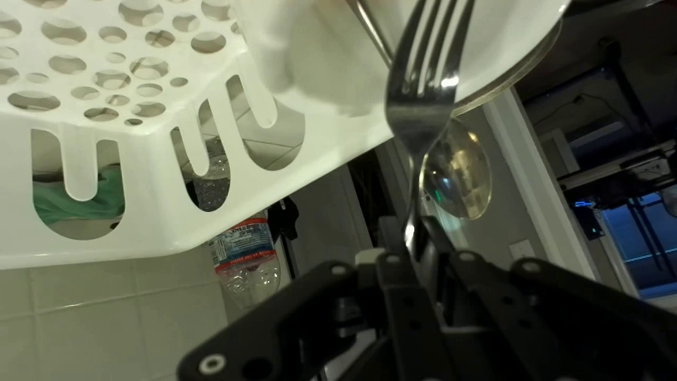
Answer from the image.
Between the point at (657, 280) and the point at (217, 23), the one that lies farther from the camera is the point at (657, 280).
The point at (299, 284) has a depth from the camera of 112 mm.
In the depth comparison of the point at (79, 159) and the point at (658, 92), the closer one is the point at (79, 159).
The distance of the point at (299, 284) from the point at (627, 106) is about 3065 mm.
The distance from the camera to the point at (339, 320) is 121 mm.
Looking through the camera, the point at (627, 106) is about 2490 mm away.
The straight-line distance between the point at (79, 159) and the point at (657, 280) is 3295 mm.
